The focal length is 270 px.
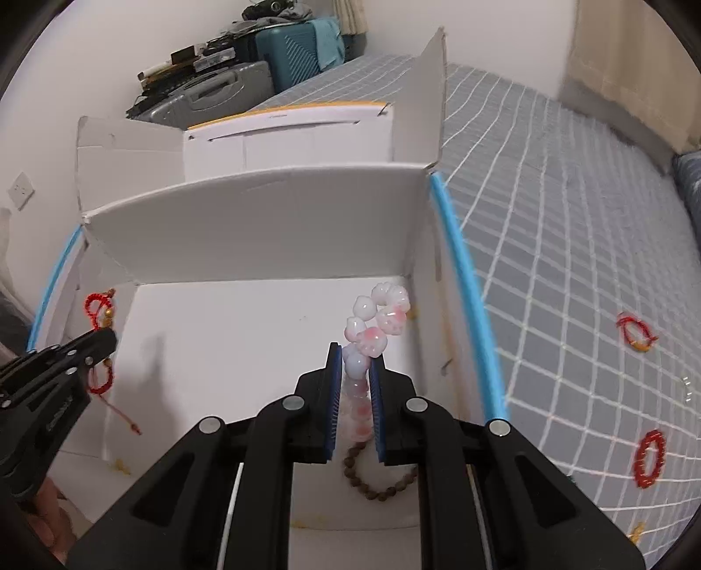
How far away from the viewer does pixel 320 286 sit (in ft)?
0.826

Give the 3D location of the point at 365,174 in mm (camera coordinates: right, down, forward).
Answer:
(5, -72, 164)

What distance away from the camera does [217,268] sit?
23.9 centimetres

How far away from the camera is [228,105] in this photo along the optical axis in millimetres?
600

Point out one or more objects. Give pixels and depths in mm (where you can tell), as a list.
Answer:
- red bead bracelet (649,458)
- red cord bracelet (635,335)
- brown bead bracelet (381,487)
- pink-and-white bead bracelet (378,322)
- grey checked sheet (569,219): 329 mm

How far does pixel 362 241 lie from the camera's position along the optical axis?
0.216m

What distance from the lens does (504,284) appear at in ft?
0.824

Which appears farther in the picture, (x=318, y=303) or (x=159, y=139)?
(x=159, y=139)

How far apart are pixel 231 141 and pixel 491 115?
0.647 meters

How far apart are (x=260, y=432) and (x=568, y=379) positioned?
26.3cm

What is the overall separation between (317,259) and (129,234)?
0.193 metres

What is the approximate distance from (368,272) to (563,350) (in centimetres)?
21.3

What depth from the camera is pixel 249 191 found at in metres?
0.171

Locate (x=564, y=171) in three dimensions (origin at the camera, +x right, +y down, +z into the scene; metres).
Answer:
(0.454, -0.251, 0.424)

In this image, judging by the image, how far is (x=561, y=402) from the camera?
176 mm

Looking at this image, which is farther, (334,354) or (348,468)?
(348,468)

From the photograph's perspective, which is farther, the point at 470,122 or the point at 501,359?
the point at 470,122

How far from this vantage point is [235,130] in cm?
33.6
